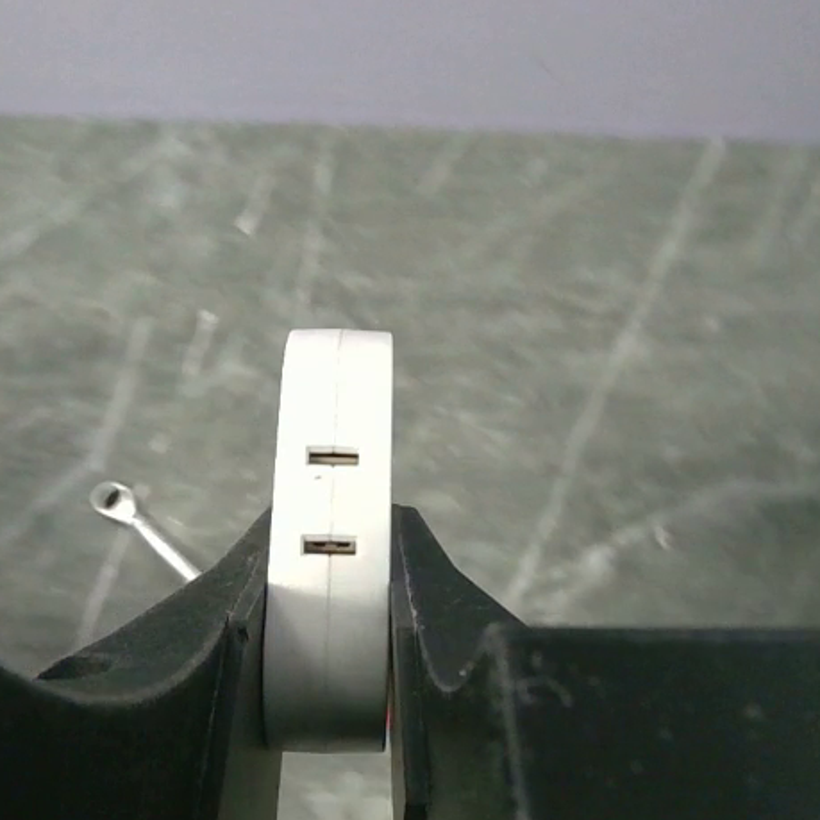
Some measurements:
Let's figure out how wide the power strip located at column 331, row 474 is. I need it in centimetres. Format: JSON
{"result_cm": 1.6}

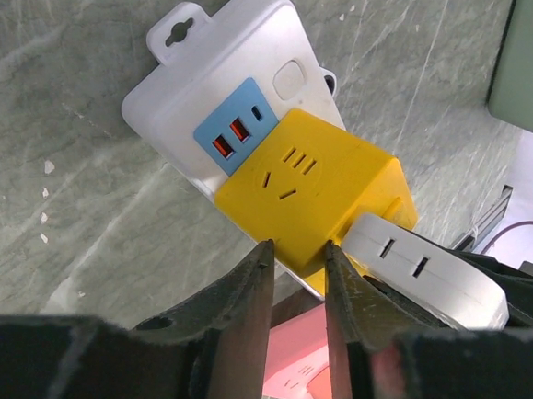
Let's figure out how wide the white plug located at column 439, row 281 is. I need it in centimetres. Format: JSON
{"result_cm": 1.8}

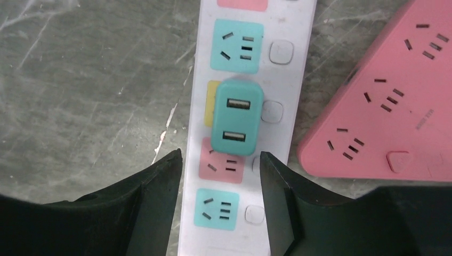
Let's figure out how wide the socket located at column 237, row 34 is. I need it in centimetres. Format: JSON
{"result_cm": 3.4}

